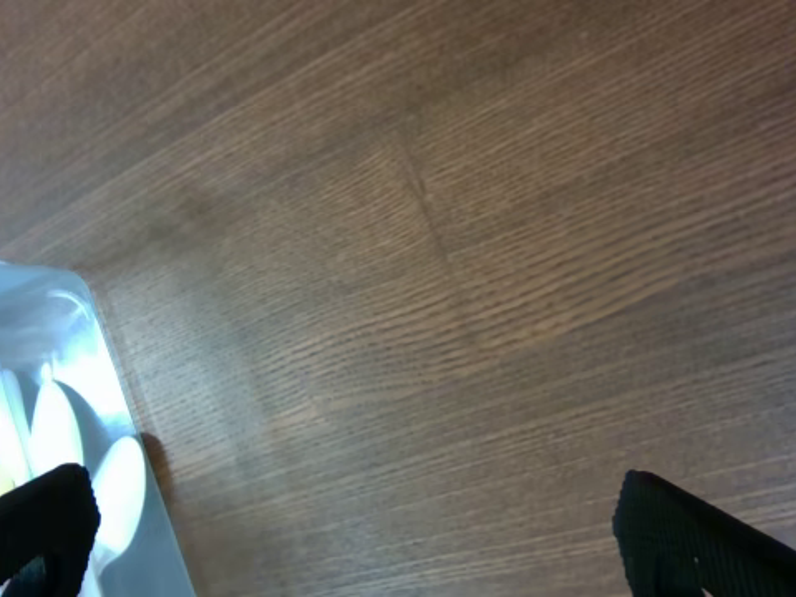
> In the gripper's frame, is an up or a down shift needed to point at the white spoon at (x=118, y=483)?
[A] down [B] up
A
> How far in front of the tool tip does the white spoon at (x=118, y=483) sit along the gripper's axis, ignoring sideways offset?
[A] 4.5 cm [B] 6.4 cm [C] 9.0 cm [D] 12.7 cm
D
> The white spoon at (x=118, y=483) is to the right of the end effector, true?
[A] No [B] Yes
A
